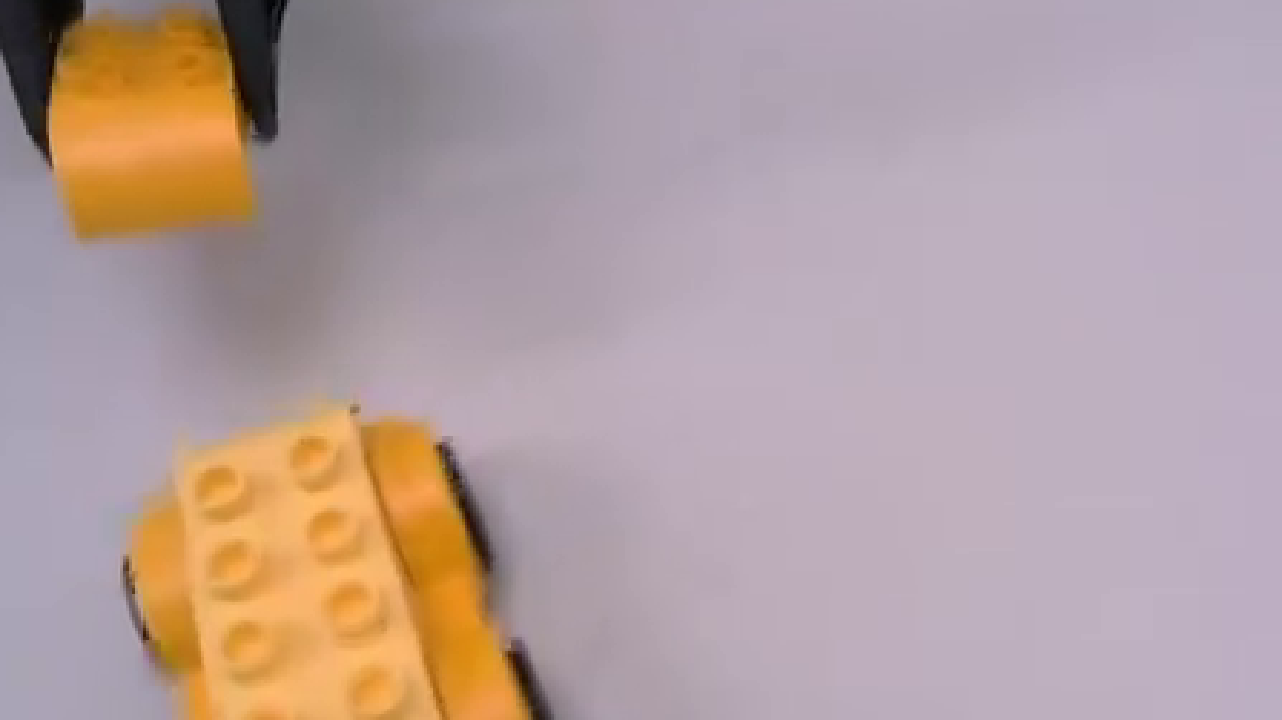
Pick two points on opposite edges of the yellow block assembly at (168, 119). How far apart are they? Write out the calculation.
Physical size ≈ 3.2 cm
Endpoints: (50, 135), (240, 110)
Size in the image = √((240 - 50)² + (135 - 110)²) = 192 px
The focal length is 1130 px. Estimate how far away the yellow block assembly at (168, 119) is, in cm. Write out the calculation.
Distance from the camera = focal length × physical size / size in the image = 1130 × 3.2 / 192 = 18.8 cm
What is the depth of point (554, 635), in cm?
21.8
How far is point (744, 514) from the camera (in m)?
0.234
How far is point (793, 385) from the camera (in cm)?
25.5
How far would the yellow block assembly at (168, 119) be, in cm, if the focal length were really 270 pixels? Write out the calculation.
Distance from the camera = focal length × physical size / size in the image = 270 × 3.2 / 192 = 4.5 cm
